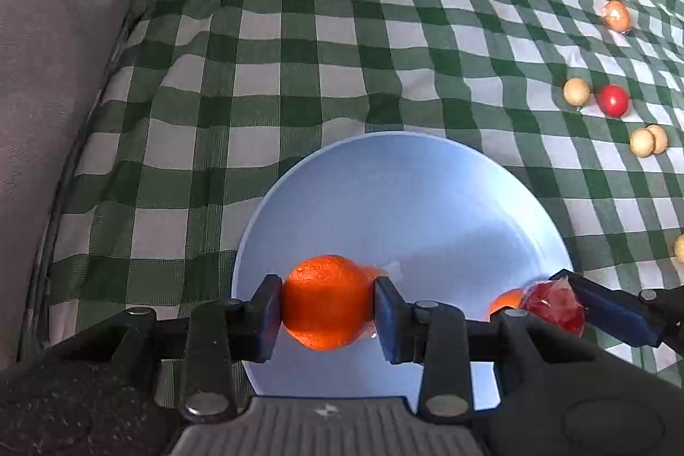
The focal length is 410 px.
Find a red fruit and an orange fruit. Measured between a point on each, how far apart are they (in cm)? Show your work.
Red fruit: pixel (613, 101), depth ≈ 31.1 cm
Orange fruit: pixel (327, 306), depth ≈ 12.5 cm
Difference across the image ≈ 29.2 cm
Depth difference = 31.1 − 12.5 = 18.6 cm
Distance = √(difference across the image² + depth difference²) = √(29.2² + 18.6²) = 34.6 cm
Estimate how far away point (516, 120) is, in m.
0.298
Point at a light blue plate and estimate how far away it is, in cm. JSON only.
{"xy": [421, 207], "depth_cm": 24.3}
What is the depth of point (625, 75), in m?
0.347
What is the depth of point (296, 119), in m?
0.267
